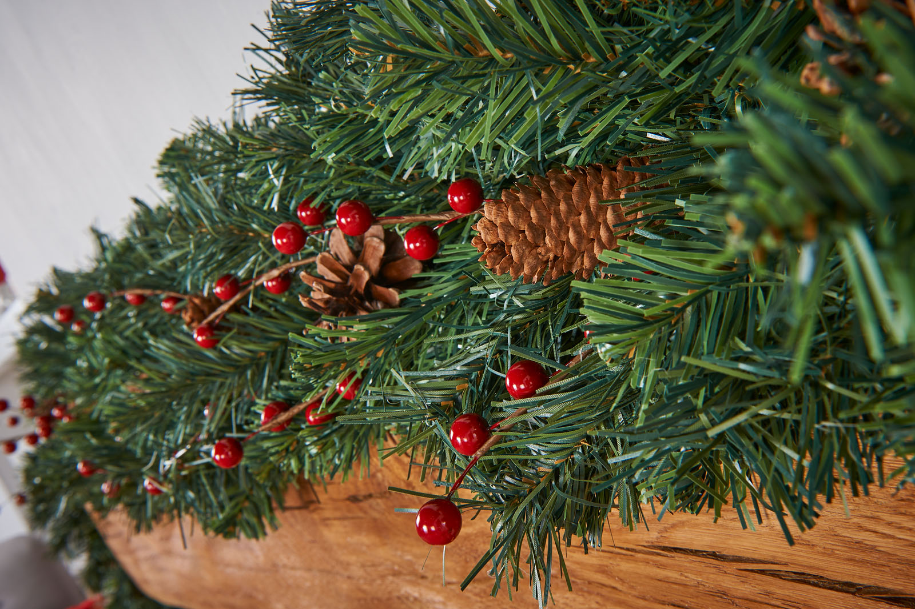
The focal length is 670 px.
The real-world distance between the open pinecone @ (557,221) and the brown berry stem @ (251,286) is approximately 149 mm.
The depth at the brown berry stem @ (251,286) is 294 mm.
As the crow flies, the spot at pixel (294,164) to the spot at pixel (204,21) is 204 mm.
In this image, the depth of the spot at pixel (489,447) is roughly 208 mm.
